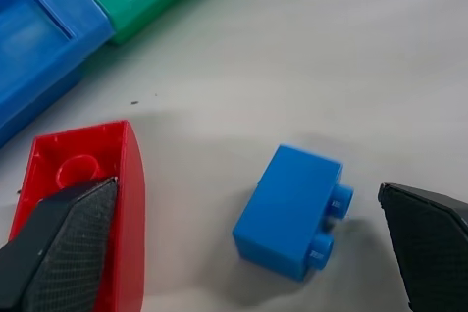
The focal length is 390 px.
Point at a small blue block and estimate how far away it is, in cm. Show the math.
Position in the image: (289, 210)
Edges: (270, 269), (318, 155)
Apparent size = sqrt((318 - 270)^2 + (269 - 155)^2) = 124 px
Actual size ≈ 3.5 cm
Distance from the camera = focal length * actual size / apparent size = 390 * 3.5 / 124 = 11.0 cm
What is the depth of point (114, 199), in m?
0.10
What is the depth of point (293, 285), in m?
0.11
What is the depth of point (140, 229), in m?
0.12
